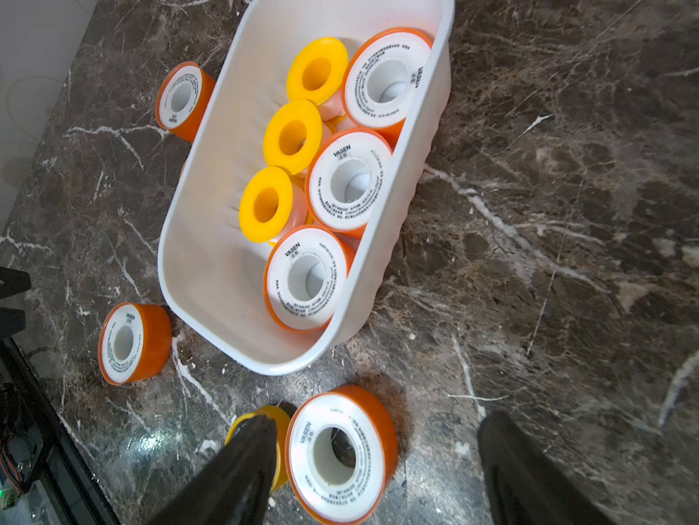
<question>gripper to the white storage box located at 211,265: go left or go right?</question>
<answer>Pretty sure it's left.</answer>
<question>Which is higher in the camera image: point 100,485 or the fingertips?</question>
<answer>The fingertips are higher in the camera image.</answer>
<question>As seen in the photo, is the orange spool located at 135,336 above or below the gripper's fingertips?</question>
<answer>The orange spool located at 135,336 appears above the gripper's fingertips in the photo.</answer>
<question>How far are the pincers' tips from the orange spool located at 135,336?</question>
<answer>Estimated at 0.29 meters.</answer>
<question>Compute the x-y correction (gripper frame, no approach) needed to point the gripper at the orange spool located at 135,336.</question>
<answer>Aligning the claw with the orange spool located at 135,336 in the tool frame takes 0.23 meters left and 0.09 meters down.</answer>
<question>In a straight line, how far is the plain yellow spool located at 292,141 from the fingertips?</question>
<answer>I estimate 0.22 meters.</answer>
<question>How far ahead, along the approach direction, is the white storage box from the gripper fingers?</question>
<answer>The white storage box: 0.16 meters.</answer>
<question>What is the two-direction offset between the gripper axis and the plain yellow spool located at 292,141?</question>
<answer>Move the gripper 0.07 meters left and 0.06 meters up.</answer>
